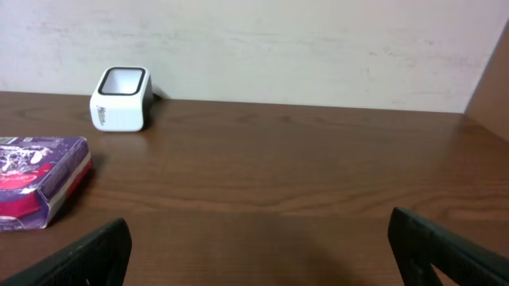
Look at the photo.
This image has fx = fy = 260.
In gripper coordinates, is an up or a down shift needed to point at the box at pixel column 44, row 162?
down
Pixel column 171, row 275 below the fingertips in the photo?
yes
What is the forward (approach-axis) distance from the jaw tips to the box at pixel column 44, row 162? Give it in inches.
about 7.1 inches
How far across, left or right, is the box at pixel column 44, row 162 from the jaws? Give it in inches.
left 9.3 inches
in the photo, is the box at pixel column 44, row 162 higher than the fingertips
yes
